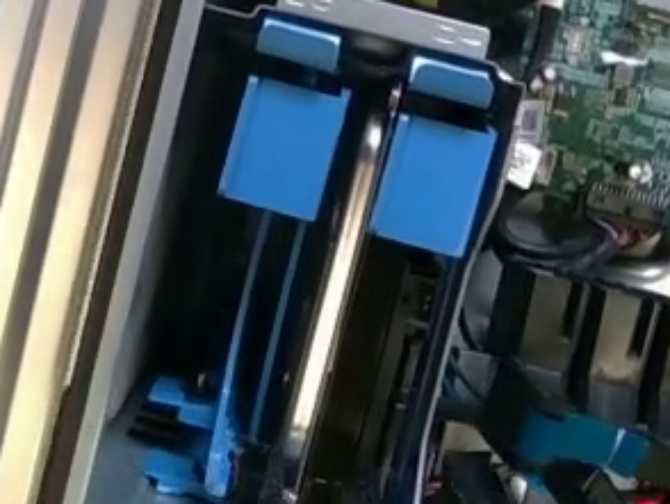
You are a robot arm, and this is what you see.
Question: From the camera's point of view, is pixel (x=609, y=324) or pixel (x=481, y=87) farther away?
Answer: pixel (x=609, y=324)

Question: Range to pixel (x=650, y=181) in cm?
Answer: 32.8 cm

Question: How far back from the lens is pixel (x=188, y=366) in cm?
Answer: 23.8 cm

